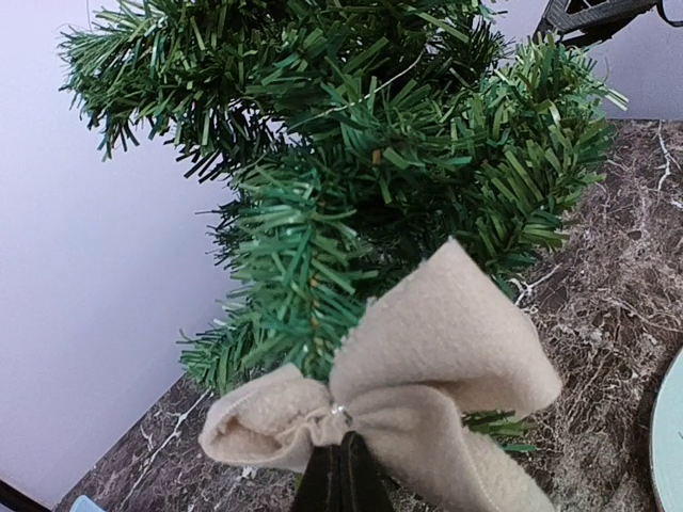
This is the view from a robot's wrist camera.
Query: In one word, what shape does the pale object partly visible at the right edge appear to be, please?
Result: Round
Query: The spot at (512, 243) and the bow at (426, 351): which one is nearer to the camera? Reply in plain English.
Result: Closer: the bow at (426, 351)
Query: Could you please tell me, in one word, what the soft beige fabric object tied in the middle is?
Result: Bow
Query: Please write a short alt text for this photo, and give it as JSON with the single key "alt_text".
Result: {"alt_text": "Artificial green pine branches with a beige fabric bow, on a brown marbled surface beside a pale wall."}
